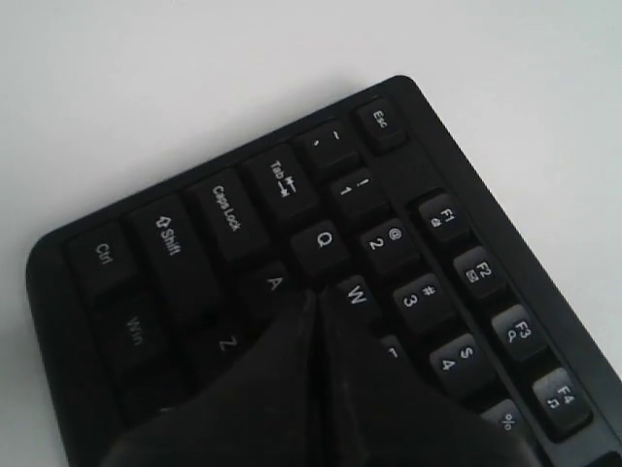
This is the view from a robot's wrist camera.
Q1. alignment move for the keyboard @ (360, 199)?
A1. 0.6 in right, 1.0 in up

Q2. How much distance separates the camera from the keyboard?
A2. 5.8 in

